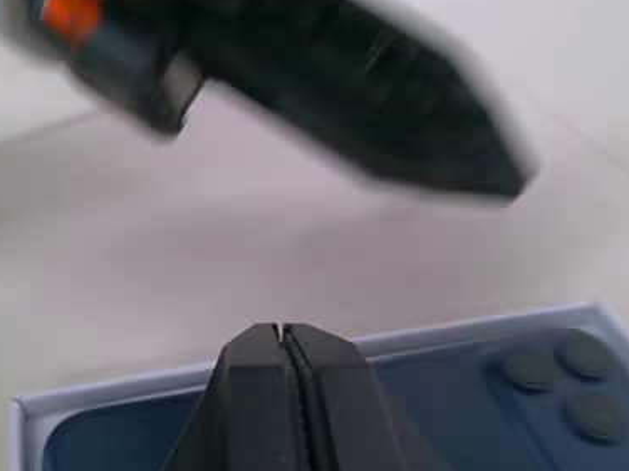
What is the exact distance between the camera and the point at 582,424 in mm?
158

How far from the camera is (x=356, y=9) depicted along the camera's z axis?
0.16 metres

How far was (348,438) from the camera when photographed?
66 millimetres

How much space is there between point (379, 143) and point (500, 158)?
0.03 meters

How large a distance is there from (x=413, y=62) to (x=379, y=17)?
0.01 m

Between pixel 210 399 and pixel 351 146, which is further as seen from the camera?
pixel 351 146

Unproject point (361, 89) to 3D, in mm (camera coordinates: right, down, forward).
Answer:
(10, -32, 154)

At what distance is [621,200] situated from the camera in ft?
0.90

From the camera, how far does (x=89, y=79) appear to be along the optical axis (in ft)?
0.50

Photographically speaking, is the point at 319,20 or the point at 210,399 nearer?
the point at 210,399

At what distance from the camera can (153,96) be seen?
0.15 metres

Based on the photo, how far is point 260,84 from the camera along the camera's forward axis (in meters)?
0.15

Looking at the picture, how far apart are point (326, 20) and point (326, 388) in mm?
104

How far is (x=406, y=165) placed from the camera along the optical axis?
0.522 ft

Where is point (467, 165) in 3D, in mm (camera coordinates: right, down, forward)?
(35, -16, 161)

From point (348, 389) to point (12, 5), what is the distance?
0.12m

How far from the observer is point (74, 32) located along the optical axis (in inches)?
5.69

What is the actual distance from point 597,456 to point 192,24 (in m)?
0.13

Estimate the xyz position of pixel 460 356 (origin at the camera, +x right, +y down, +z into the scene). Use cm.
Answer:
(3.5, 2.9, 16.4)
